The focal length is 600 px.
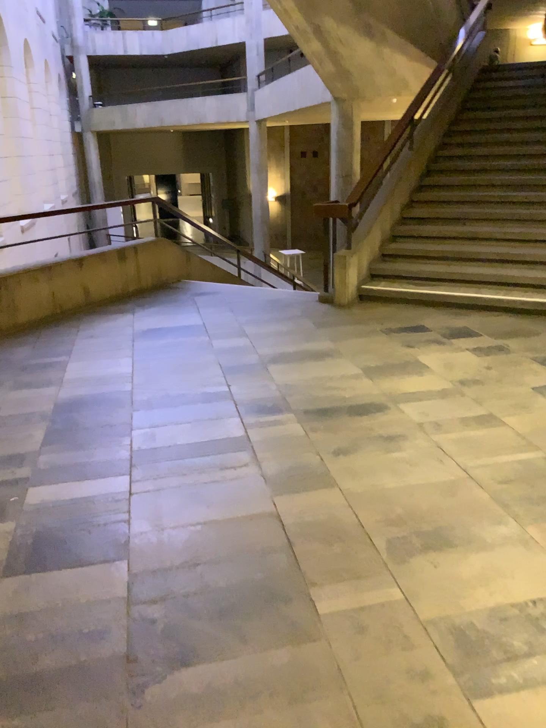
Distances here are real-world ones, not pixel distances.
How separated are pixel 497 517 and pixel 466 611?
22.7 inches

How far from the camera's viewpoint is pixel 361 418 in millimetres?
3334

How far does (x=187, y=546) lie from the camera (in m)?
2.31

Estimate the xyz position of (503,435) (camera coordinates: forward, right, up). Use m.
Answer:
(3.08, 1.18, -0.40)

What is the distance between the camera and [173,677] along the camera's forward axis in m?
1.74

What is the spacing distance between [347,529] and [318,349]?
7.13 feet

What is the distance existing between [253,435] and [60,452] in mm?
983

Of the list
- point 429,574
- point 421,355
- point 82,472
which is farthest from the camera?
point 421,355

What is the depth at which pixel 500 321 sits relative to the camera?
4961mm

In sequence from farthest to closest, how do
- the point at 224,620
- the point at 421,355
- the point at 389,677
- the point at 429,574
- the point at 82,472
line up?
the point at 421,355 → the point at 82,472 → the point at 429,574 → the point at 224,620 → the point at 389,677

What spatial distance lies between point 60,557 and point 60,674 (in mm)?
567

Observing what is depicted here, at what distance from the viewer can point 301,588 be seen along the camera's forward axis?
206 cm

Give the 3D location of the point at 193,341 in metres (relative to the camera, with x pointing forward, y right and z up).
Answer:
(4.73, -0.62, 0.12)

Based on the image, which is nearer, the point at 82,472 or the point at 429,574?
the point at 429,574

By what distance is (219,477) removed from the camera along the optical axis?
279 cm

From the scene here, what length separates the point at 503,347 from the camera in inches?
171

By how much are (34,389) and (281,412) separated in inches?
64.4

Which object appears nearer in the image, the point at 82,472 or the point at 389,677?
the point at 389,677

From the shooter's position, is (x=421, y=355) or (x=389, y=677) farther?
(x=421, y=355)

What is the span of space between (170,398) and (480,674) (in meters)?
2.40

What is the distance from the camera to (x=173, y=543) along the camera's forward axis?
7.63ft

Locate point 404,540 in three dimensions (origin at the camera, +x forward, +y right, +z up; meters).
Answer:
(2.30, 0.50, -0.70)

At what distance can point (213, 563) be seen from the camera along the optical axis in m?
2.21
